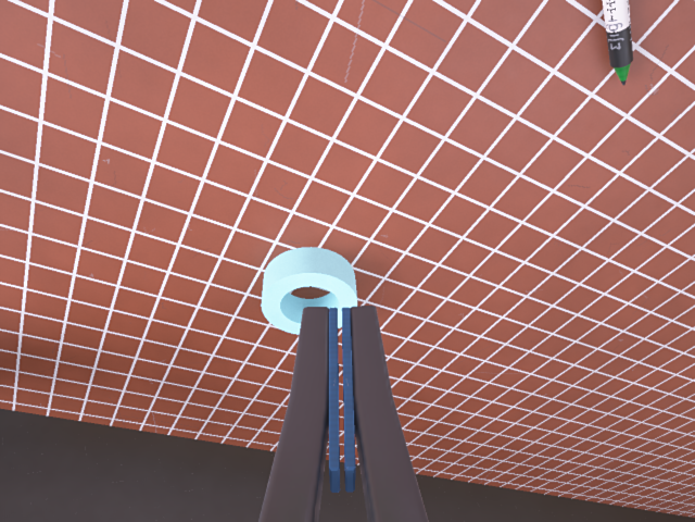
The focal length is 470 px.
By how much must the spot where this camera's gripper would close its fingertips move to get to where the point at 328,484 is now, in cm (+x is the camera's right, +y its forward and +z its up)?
(-1.8, 36.3, -21.3)

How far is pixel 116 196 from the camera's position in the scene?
22.1cm

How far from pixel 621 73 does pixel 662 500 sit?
2.016 feet

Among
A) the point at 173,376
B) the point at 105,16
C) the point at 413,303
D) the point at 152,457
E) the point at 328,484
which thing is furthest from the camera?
the point at 328,484

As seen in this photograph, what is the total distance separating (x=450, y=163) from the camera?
220 millimetres

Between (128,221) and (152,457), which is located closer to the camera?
(128,221)

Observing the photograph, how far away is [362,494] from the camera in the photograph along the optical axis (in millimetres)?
496

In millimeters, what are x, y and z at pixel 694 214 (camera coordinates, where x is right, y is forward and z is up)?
(185, 252, 25)

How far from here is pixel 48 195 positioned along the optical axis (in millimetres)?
219

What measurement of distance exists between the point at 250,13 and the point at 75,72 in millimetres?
72

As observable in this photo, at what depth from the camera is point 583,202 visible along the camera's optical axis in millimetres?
242

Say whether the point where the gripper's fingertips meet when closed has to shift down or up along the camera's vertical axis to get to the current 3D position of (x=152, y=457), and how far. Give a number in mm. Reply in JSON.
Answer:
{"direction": "down", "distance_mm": 159}

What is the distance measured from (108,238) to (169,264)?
0.107 feet

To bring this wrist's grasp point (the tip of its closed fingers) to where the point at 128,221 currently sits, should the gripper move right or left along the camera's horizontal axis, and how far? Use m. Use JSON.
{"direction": "left", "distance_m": 0.105}

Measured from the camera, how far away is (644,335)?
329 mm

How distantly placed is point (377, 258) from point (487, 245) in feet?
0.198

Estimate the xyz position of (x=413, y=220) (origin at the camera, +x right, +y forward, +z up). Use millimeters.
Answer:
(34, 243, 21)

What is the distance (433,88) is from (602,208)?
117 millimetres

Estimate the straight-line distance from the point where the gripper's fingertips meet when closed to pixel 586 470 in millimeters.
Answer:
500

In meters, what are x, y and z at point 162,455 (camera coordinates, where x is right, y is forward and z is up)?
(-0.167, 0.428, -0.175)

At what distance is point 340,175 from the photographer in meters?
0.221

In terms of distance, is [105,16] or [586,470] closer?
[105,16]

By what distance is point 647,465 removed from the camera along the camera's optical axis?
1.647ft

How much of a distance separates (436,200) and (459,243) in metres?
0.034

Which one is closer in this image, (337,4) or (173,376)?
(337,4)

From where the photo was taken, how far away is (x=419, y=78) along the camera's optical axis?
19.1 cm

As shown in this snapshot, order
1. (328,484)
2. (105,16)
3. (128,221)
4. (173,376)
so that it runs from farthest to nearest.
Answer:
1. (328,484)
2. (173,376)
3. (128,221)
4. (105,16)
